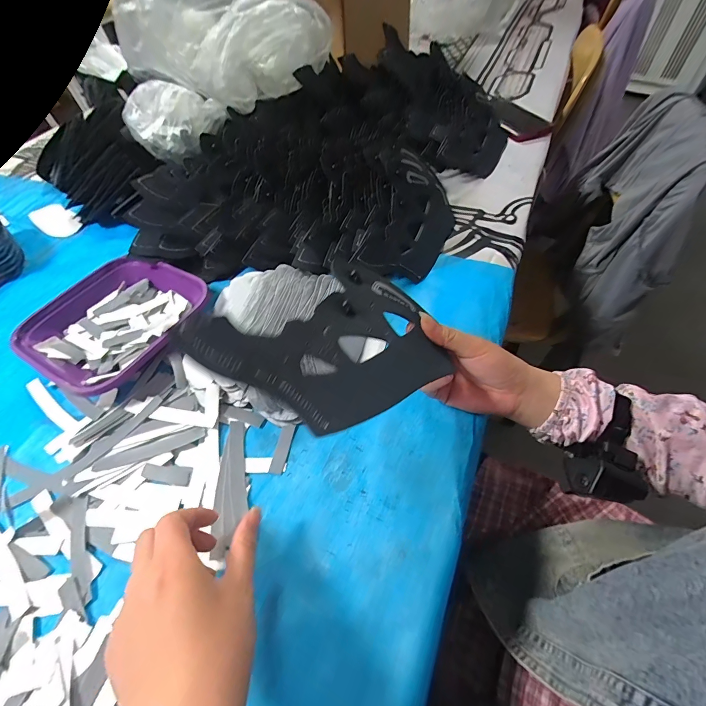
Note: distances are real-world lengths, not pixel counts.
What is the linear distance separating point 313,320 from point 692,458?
0.32 metres

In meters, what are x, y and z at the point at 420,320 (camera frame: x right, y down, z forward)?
(0.056, -0.027, 0.286)

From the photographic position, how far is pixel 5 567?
28.1cm

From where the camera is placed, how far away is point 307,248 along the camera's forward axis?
391mm

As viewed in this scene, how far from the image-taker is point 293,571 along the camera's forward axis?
26.1 cm

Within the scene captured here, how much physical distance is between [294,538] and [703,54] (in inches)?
58.49

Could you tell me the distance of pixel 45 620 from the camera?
0.26 metres

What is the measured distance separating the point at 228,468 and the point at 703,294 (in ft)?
4.46

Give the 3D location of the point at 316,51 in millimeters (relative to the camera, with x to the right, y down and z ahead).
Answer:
(-52, -426, 483)

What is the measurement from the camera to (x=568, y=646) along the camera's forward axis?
26.5 cm

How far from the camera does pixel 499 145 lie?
0.55 m

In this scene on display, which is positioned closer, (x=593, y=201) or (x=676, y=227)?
(x=676, y=227)

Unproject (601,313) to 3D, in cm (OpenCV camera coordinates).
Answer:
(40.0, -6.4, 54.9)

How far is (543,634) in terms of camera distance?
0.29 metres

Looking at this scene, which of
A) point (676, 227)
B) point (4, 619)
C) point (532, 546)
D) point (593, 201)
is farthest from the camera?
point (593, 201)

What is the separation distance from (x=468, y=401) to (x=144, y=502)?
0.996 feet

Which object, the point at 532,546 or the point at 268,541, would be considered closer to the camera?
the point at 268,541

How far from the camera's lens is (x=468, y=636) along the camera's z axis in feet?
1.20

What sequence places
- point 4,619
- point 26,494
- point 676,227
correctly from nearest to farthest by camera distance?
point 4,619
point 26,494
point 676,227

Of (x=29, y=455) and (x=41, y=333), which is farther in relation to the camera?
(x=41, y=333)

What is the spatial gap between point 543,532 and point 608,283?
37.8 centimetres

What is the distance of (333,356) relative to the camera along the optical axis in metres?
0.22

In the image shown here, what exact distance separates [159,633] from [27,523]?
21.4 cm
